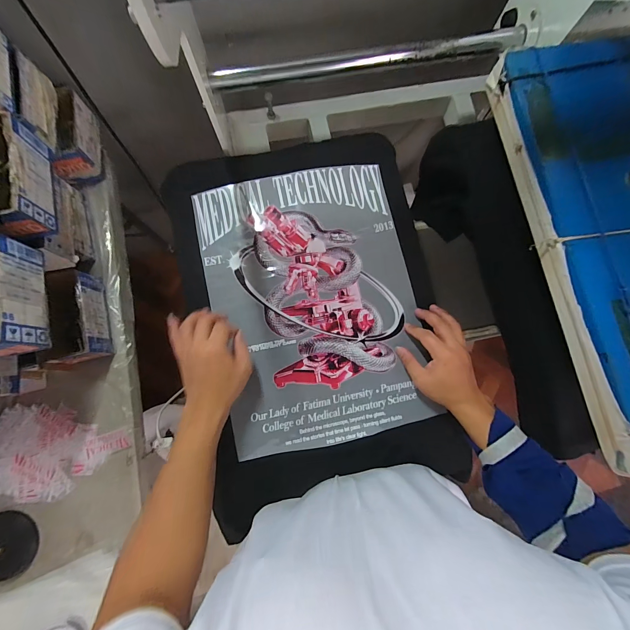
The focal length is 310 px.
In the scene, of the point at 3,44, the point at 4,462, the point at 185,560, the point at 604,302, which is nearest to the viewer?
the point at 185,560

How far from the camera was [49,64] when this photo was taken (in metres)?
0.589

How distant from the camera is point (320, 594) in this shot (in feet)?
0.685

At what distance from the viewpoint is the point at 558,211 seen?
0.416 meters

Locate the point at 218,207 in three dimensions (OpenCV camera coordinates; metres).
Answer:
(-0.164, -0.184, 0.525)

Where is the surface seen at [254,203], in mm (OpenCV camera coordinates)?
(-104, -191, 528)

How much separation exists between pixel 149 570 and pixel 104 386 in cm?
39.8

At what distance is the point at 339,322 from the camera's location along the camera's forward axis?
0.497 m

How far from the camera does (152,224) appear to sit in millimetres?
1025

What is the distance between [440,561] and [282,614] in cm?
11.6

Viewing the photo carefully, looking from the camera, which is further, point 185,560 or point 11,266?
point 11,266

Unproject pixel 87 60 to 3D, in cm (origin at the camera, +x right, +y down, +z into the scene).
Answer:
(-42.2, -47.4, 57.9)

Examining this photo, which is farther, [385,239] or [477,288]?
[477,288]

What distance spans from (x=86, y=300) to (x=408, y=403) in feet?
1.962

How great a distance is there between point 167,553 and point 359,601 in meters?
0.235

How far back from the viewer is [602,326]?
0.387 metres

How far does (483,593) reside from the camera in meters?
0.189

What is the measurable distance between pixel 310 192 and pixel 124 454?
1.951ft

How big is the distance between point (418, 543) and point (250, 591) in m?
0.134

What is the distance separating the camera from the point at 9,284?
1.327 feet

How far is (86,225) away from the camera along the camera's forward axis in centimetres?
65.2

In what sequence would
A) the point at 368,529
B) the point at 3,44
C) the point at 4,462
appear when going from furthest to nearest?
the point at 4,462 → the point at 3,44 → the point at 368,529

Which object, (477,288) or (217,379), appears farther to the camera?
(477,288)
